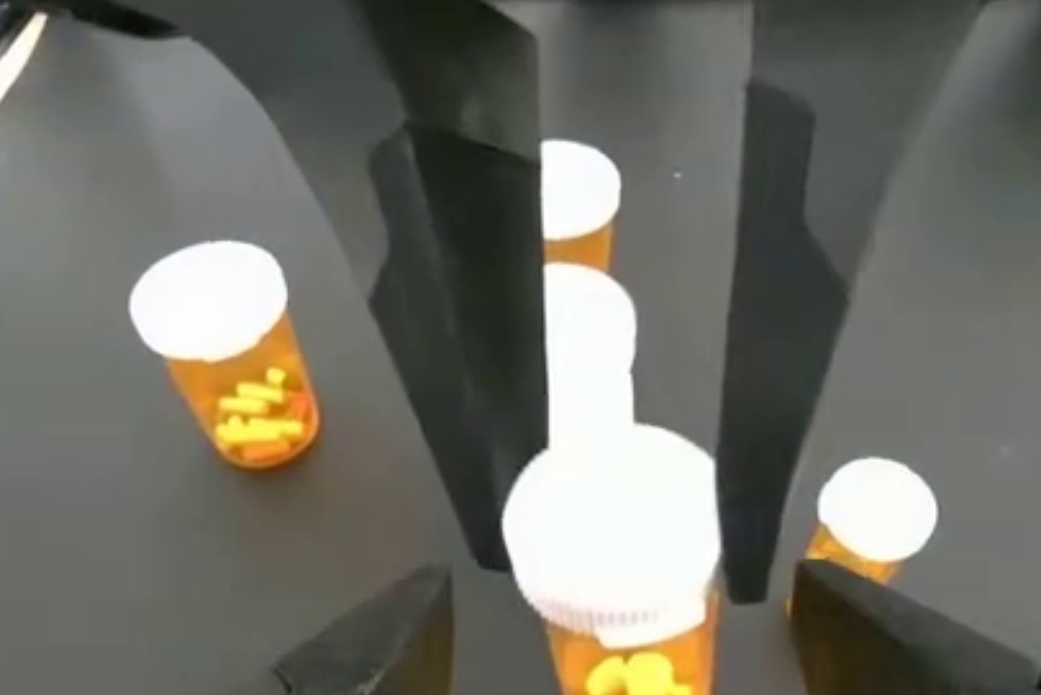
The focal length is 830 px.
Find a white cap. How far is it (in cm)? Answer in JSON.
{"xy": [211, 293], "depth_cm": 25.1}
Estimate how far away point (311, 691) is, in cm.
6.9
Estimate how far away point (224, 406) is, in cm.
26.4
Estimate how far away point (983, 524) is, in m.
0.269
